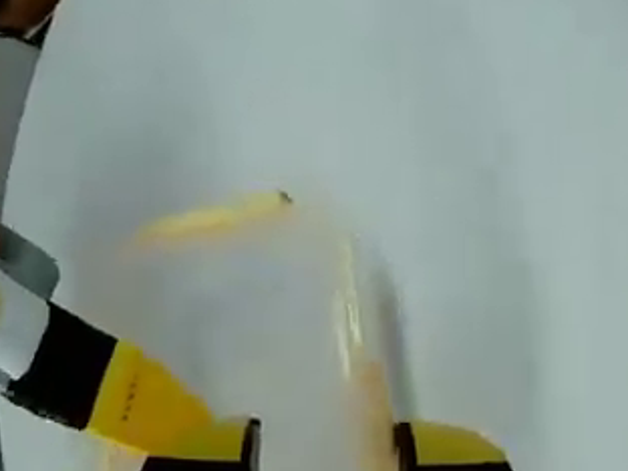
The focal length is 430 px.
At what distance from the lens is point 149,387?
0.341ft

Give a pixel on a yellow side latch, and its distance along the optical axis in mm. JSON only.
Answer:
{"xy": [369, 391], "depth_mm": 189}

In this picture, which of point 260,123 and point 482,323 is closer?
point 482,323

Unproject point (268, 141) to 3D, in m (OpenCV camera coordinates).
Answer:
(-0.026, -0.053, 0.237)

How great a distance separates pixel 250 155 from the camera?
23.9 cm

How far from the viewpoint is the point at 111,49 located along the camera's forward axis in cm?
30.9

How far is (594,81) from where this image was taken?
193 mm

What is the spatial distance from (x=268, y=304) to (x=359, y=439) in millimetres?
81

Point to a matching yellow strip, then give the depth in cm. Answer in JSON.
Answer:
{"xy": [206, 220], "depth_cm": 23.6}

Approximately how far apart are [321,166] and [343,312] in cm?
7.8

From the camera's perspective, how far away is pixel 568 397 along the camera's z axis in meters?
0.162

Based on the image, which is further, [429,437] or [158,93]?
[158,93]

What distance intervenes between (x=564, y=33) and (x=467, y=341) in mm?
191

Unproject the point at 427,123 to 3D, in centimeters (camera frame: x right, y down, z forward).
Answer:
(6.0, -5.9, 21.4)

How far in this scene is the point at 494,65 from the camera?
0.696ft

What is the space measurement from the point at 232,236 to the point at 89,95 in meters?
0.193

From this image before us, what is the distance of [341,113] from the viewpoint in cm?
22.9

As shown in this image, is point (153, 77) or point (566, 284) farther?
point (153, 77)

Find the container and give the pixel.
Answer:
(264, 411)

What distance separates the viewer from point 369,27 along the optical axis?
24.0 centimetres
